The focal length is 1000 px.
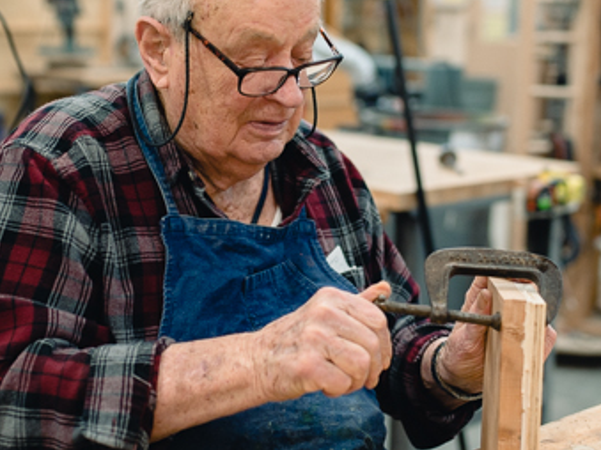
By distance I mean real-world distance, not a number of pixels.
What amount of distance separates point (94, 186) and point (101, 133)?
0.09 metres

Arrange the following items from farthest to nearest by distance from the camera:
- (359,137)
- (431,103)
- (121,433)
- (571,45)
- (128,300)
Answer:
(431,103) → (571,45) → (359,137) → (128,300) → (121,433)

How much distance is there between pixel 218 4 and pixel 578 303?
3443 mm

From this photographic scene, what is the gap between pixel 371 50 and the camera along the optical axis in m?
8.12

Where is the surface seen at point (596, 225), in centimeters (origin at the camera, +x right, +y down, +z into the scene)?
(129, 0, 434)

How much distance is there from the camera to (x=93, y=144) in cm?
130

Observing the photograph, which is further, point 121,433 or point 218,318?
point 218,318

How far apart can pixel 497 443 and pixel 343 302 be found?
0.24 meters

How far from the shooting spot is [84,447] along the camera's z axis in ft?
3.64

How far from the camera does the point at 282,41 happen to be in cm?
134

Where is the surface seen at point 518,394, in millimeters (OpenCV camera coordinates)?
(254, 197, 1165)

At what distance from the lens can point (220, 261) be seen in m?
1.34

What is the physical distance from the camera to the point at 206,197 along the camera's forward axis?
4.56ft

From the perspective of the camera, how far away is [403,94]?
244 centimetres

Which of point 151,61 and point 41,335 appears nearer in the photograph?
point 41,335

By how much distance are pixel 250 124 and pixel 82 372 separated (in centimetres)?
44

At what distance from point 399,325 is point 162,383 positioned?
1.67ft

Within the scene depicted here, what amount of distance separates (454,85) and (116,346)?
15.3 ft

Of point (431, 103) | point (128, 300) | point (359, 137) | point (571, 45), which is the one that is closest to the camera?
point (128, 300)

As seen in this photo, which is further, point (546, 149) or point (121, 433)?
point (546, 149)

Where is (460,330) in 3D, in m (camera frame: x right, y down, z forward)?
(0.21, 0.14, 1.33)

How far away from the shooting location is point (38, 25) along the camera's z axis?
600cm

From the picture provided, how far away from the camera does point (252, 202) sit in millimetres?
1505
